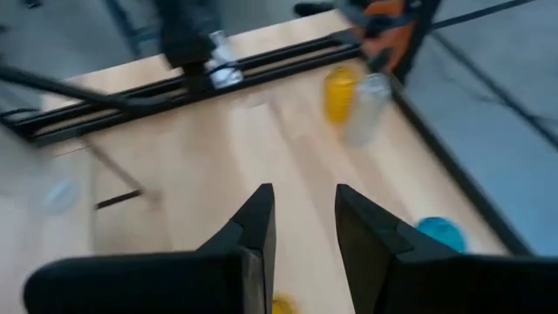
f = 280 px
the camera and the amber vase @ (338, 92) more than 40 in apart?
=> No
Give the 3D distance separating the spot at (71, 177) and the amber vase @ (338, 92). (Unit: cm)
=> 42.1 cm
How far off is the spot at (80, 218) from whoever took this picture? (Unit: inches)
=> 12.8 in
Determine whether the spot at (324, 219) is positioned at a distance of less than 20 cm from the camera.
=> No
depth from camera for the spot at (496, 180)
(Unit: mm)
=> 1365 mm
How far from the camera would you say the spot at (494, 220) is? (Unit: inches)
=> 17.0 in
